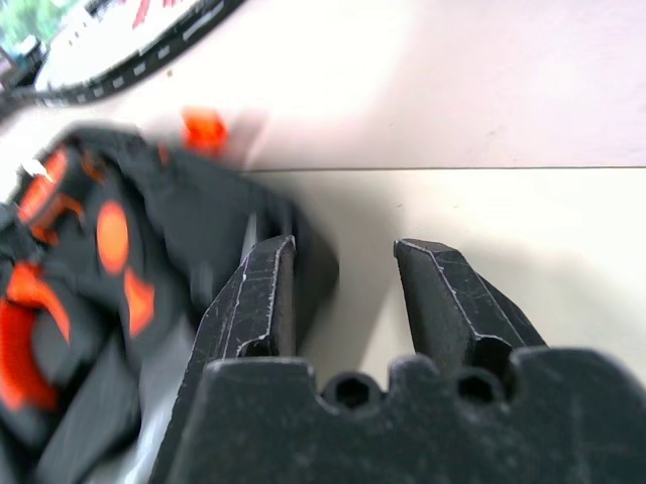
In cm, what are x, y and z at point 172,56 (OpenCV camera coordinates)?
(-10.9, -13.7, 30.0)

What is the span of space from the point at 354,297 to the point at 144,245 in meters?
0.092

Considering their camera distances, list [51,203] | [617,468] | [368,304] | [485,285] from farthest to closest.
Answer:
[51,203] → [368,304] → [485,285] → [617,468]

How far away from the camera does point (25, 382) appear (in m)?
0.174

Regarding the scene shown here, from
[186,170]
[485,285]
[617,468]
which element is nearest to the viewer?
[617,468]

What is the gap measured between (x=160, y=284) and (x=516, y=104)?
0.465 ft

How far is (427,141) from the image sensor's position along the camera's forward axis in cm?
14.7

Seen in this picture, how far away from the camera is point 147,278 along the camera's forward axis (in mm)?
151

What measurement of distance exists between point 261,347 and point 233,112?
18.4 cm

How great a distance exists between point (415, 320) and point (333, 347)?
0.030m

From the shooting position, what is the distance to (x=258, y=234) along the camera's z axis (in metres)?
0.141

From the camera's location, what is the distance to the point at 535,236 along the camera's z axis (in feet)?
0.361

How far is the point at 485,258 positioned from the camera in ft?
0.365

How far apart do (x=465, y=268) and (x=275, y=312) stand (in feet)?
0.140

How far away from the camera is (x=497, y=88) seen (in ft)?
0.470

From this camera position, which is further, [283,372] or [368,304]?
[368,304]

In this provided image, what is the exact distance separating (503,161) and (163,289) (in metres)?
0.126

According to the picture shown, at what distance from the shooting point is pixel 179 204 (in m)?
0.172

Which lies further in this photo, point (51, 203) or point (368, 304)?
point (51, 203)

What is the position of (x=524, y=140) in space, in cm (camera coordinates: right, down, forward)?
(6.7, -3.2, 12.9)

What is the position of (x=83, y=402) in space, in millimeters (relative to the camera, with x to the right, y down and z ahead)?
(-91, 64, 154)

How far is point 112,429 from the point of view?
138mm

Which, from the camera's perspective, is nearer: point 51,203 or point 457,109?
point 457,109
